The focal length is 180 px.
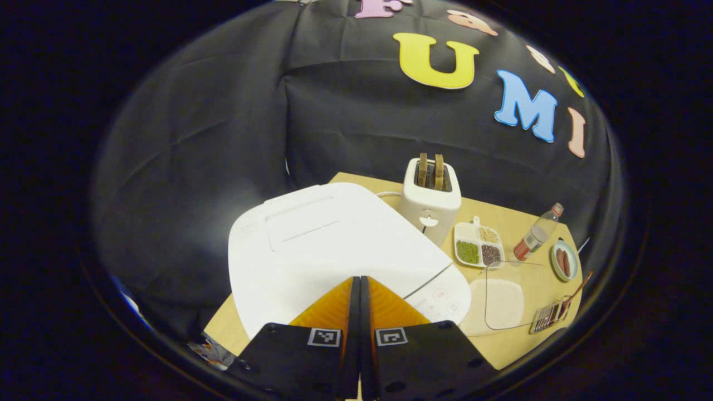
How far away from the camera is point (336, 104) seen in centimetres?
65.7

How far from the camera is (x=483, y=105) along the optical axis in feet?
1.540

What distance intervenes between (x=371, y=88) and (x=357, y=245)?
0.696m

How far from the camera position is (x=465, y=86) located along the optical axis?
445 millimetres

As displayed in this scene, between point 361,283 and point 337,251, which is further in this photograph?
point 337,251

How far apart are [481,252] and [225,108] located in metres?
1.074

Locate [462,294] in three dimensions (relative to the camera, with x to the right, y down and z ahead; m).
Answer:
(0.105, 0.104, 0.135)

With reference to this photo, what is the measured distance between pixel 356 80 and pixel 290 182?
0.715 meters

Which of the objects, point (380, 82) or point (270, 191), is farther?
point (270, 191)

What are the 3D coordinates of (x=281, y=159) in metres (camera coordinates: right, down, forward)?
(-0.395, -0.260, 0.820)

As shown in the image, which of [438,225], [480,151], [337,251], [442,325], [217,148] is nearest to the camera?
[442,325]

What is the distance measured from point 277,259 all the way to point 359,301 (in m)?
0.125

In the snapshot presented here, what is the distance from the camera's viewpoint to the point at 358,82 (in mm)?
569

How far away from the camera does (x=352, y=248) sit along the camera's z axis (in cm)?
20.0

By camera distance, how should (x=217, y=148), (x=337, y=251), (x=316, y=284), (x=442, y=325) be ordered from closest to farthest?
(x=442, y=325) → (x=316, y=284) → (x=337, y=251) → (x=217, y=148)

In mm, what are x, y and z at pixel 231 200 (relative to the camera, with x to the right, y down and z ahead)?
(-579, -16, 661)

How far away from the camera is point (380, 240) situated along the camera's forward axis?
8.19 inches

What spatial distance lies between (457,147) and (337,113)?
21.45 inches

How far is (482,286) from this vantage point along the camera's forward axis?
327mm

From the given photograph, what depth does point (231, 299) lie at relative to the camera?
0.300 meters

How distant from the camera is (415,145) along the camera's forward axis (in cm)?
68.5

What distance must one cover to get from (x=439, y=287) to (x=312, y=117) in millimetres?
852

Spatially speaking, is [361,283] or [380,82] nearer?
[361,283]
